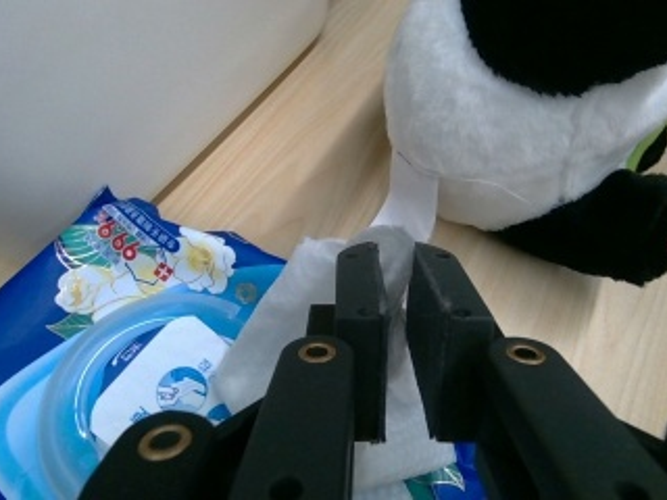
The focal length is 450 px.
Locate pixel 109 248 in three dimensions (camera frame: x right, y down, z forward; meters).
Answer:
(-0.083, 0.000, 0.171)

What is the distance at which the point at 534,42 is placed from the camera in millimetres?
138

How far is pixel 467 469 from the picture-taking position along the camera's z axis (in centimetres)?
12.8

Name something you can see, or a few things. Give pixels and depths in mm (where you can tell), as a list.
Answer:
- pack (36, 344): 153 mm
- white wipe (297, 290)
- panda (536, 126): 156 mm

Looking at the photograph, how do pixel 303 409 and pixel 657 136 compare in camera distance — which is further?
pixel 657 136

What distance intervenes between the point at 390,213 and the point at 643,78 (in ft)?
0.374

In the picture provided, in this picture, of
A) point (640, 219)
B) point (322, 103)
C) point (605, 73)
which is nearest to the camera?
point (605, 73)

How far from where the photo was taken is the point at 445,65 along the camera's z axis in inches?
6.07

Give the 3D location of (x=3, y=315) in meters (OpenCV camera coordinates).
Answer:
(-0.111, 0.022, 0.156)

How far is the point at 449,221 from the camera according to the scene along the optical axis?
0.796 feet

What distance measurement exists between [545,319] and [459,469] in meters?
0.117

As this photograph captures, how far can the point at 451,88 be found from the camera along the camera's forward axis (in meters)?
0.156

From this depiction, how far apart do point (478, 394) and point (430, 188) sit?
128mm

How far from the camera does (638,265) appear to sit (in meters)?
0.179

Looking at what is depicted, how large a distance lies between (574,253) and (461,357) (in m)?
0.148

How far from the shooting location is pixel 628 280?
0.186 metres

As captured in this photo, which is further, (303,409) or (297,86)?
(297,86)

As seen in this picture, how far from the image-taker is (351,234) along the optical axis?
0.781ft
